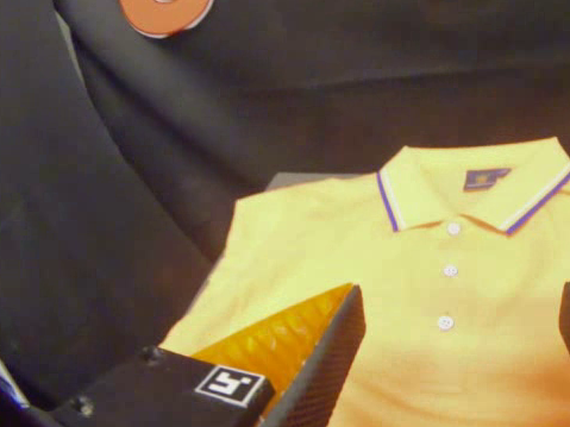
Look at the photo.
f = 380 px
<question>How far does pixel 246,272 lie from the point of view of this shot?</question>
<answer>Roughly 10.3 in from the viewpoint.</answer>
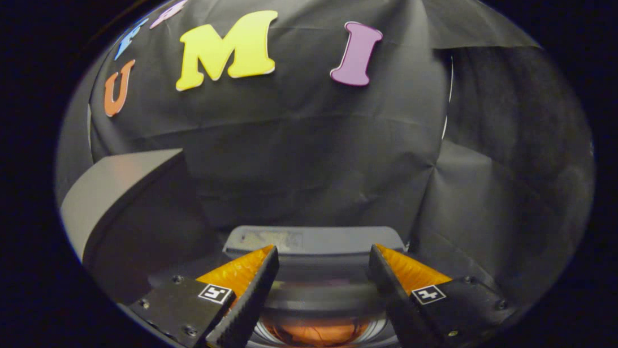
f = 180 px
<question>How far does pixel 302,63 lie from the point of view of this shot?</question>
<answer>Roughly 18.7 in from the viewpoint.</answer>
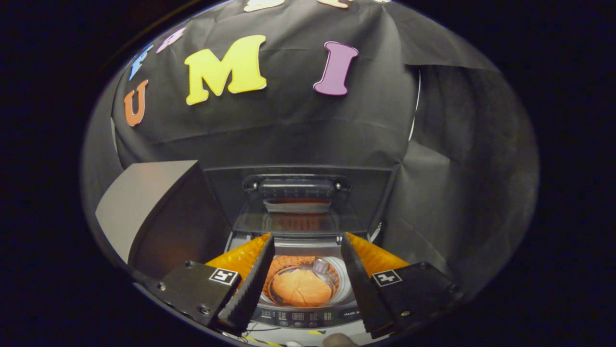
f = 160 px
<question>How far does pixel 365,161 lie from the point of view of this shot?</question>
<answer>Roughly 25.8 in from the viewpoint.</answer>
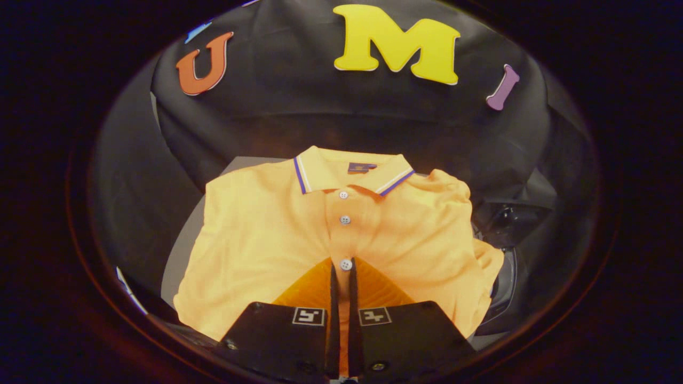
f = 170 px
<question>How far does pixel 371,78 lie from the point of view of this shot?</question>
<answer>Roughly 14.5 in from the viewpoint.</answer>
